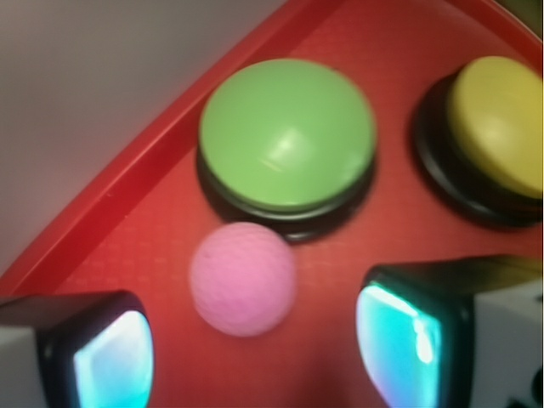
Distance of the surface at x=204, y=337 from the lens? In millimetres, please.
Approx. 124 millimetres.

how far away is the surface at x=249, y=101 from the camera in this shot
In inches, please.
Approx. 4.6 inches.

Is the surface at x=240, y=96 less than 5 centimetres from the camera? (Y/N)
N.

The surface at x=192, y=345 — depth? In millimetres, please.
Approx. 124 millimetres.

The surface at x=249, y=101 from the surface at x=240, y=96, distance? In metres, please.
Approx. 0.006 metres.

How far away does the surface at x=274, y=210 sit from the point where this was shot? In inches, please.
Approx. 4.4 inches.

